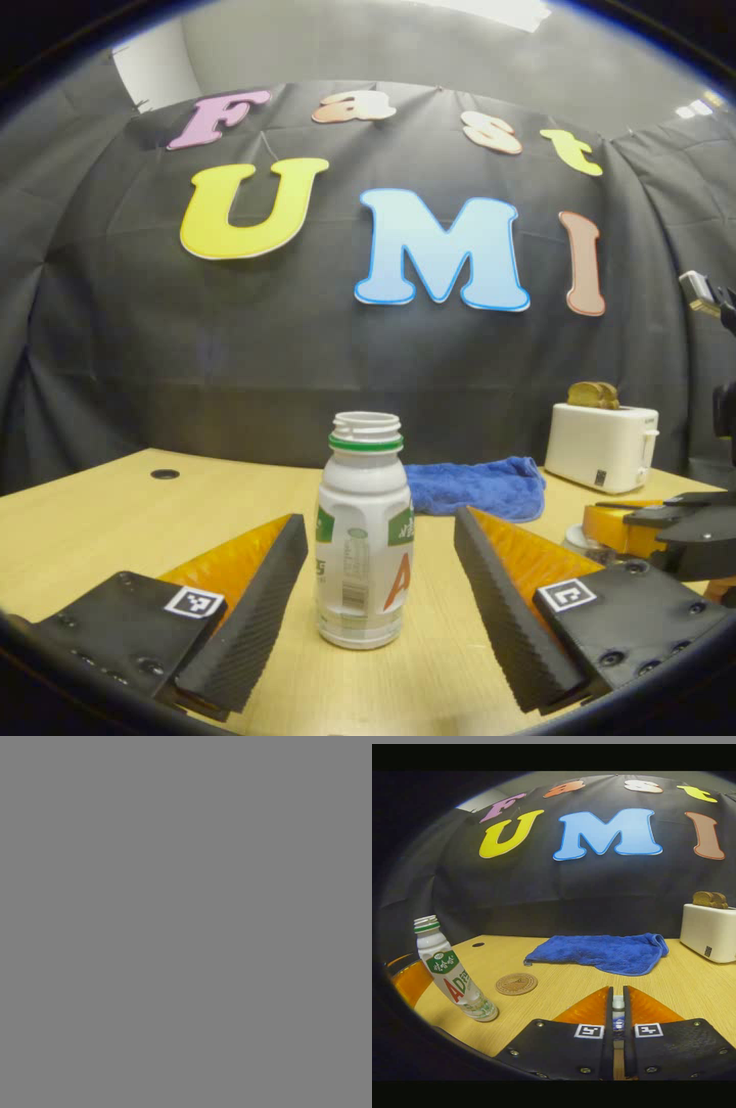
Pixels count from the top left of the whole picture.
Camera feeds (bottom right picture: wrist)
1. Estimate how far from the lens the white toaster at (717, 932) is.
8.5 inches
2. Depth to point (620, 820), please.
16.8 inches
3. please estimate depth for the white teapot lid knob at (617, 1004)
3.9 inches
4. From where the camera stands, is the blue towel at (599, 953) or point (640, 1000) closer?
point (640, 1000)
5. What's the camera depth reading for point (550, 909)?
24.2 inches
6. What is the true 3D distance from the blue towel at (599, 953) to the white toaster at (717, 932)?
12.2 inches
7. Tell me which of point (689, 826) and point (535, 1026) is more distant from the lens.
point (689, 826)
